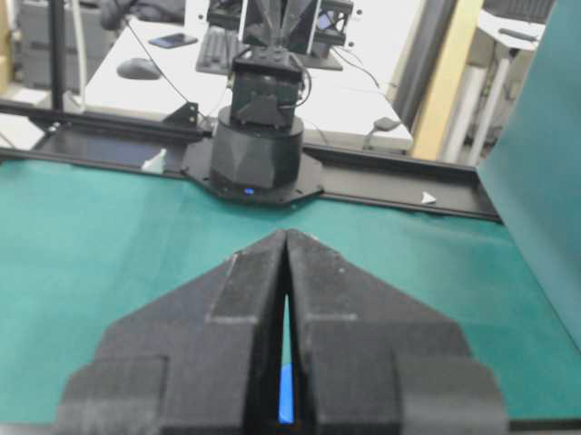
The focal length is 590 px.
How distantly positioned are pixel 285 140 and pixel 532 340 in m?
0.37

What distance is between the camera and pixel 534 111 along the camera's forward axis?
2.435 ft

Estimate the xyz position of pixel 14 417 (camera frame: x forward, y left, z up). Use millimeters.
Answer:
(428, 198, -139)

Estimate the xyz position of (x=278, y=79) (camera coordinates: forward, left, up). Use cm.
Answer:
(69.7, 1.0, 17.4)

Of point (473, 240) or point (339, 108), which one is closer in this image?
point (473, 240)

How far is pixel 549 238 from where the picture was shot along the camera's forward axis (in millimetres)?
683

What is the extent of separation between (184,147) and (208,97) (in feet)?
0.83

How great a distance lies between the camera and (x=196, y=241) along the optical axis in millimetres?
667

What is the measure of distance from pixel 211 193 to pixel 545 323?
421 millimetres

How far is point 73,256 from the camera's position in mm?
606

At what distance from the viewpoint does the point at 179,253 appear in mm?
642

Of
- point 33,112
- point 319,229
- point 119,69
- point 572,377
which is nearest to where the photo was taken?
point 572,377

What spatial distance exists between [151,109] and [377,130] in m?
0.41

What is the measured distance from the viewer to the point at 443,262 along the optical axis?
0.72 metres

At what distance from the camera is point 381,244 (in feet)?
2.40

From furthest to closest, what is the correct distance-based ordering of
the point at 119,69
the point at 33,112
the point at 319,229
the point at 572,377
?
the point at 119,69
the point at 33,112
the point at 319,229
the point at 572,377

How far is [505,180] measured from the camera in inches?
31.98

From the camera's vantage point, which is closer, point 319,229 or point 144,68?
point 319,229

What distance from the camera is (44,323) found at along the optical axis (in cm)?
51.6

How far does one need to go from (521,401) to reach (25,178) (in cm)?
60.7

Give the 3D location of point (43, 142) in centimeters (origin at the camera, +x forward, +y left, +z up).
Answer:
(82.4, 34.0, 11.7)

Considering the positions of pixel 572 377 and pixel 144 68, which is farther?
pixel 144 68

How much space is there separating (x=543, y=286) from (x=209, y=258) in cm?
38.8
